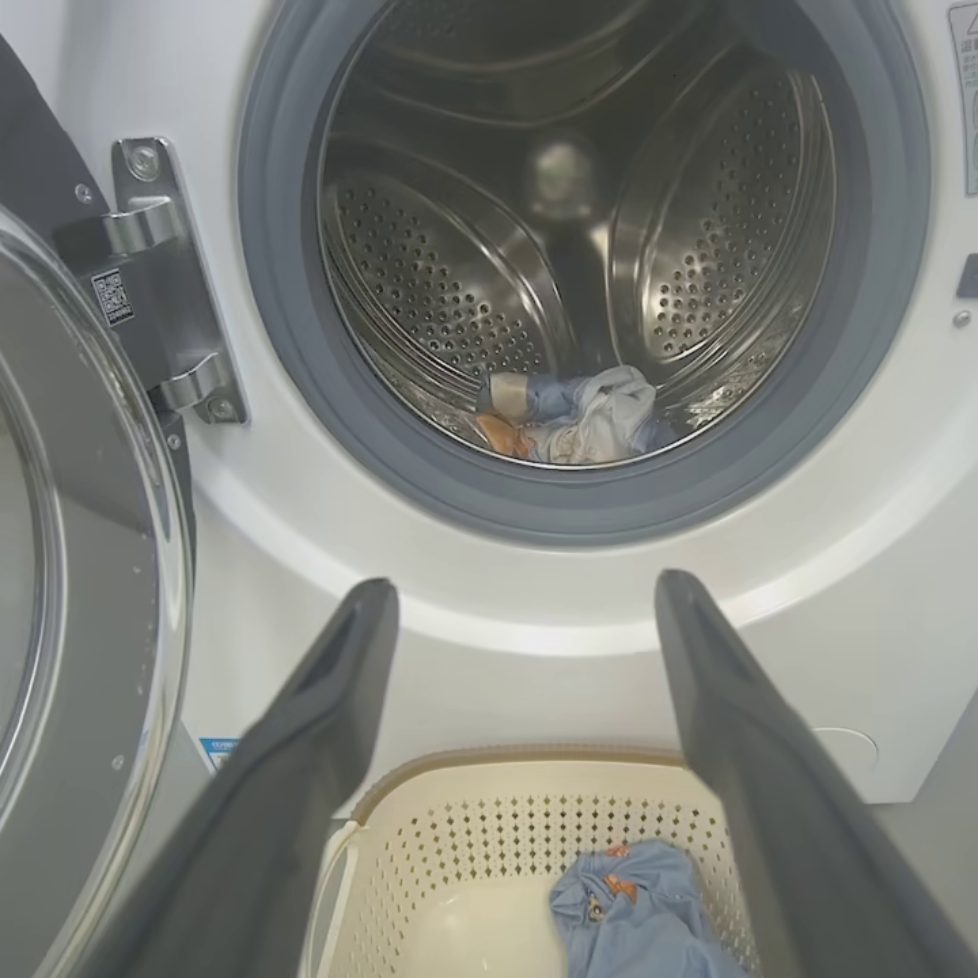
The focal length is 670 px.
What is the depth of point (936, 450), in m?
0.384
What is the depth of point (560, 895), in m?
0.501
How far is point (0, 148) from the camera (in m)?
0.230
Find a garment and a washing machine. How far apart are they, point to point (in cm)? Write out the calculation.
Garment: pixel (567, 423), depth: about 52.3 cm
Washing machine: pixel (204, 228), depth: about 32.4 cm
Gap in the image plane: about 20.3 cm
Depth gap = 52.3 - 32.4 = 19.9 cm
Distance = sqrt(gap in the image plane^2 + depth gap^2) = sqrt(20.3^2 + 19.9^2) = 28.4 cm
